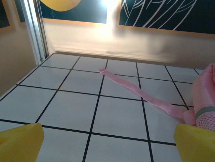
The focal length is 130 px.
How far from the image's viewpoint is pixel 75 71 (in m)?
0.389

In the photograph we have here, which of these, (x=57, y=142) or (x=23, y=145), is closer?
(x=23, y=145)

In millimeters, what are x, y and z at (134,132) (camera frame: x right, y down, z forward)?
(50, 89, 234)

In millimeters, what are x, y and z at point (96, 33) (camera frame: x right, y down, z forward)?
(-35, -166, 453)

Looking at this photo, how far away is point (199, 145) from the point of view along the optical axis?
0.233 feet

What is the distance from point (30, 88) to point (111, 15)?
0.320 m

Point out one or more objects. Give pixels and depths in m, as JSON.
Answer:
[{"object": "pink strap", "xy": [141, 91], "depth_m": 0.331}]

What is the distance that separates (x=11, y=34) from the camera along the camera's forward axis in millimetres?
363

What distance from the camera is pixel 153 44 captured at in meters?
0.455

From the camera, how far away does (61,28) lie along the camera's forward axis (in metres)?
0.458

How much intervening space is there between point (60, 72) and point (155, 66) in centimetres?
30.8

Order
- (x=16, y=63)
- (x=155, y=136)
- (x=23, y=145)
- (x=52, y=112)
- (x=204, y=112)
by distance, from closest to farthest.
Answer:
(x=23, y=145)
(x=204, y=112)
(x=155, y=136)
(x=52, y=112)
(x=16, y=63)

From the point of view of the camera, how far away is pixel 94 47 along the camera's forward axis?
481 millimetres

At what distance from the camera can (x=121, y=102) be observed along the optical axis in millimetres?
296

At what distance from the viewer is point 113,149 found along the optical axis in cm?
20.6

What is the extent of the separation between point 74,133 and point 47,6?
40.7cm

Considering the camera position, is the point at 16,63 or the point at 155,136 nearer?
the point at 155,136

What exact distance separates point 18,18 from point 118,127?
414 mm
